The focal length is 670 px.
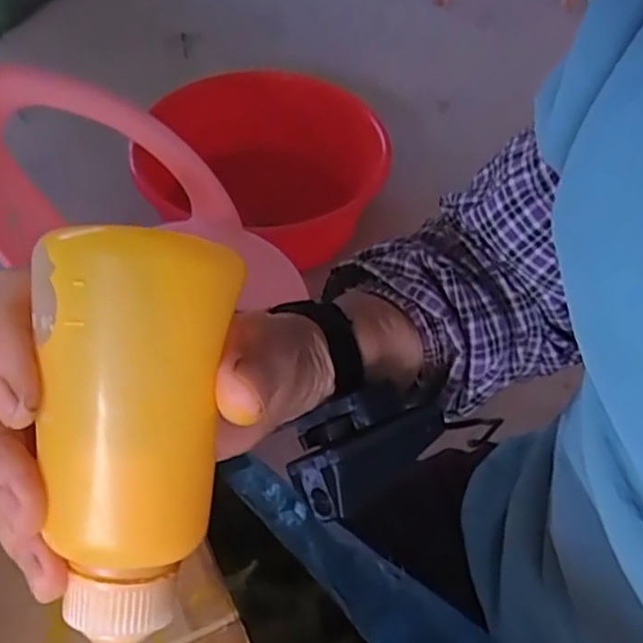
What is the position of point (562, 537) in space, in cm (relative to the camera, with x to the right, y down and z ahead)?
(11.8, 10.7, 33.9)

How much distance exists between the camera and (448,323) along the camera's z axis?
322mm

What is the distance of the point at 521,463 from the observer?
48.8 cm

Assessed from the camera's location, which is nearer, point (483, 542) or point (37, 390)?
point (37, 390)

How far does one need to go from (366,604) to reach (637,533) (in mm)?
141

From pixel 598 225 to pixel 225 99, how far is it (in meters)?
1.335

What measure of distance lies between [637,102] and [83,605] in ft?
0.825

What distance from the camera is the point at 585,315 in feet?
0.909

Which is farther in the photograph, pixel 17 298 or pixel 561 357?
pixel 561 357

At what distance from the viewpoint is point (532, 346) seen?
37.3cm

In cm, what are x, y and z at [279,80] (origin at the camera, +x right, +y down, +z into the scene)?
(-9.4, -52.8, 151.3)

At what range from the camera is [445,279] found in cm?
33.1

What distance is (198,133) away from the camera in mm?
1467

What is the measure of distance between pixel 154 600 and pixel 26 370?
67mm

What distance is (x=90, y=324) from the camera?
5.96 inches

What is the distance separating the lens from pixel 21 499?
0.512 ft

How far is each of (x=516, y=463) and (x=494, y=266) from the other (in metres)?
0.188

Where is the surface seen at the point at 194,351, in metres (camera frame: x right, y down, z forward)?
(-0.031, 0.007, 0.160)

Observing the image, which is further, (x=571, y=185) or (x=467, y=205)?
(x=467, y=205)

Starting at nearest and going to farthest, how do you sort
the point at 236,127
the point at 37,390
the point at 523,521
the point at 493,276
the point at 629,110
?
the point at 37,390 < the point at 629,110 < the point at 493,276 < the point at 523,521 < the point at 236,127

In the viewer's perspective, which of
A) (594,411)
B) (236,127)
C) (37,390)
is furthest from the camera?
(236,127)

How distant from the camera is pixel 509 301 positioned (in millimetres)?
361

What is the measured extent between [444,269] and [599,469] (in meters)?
0.112
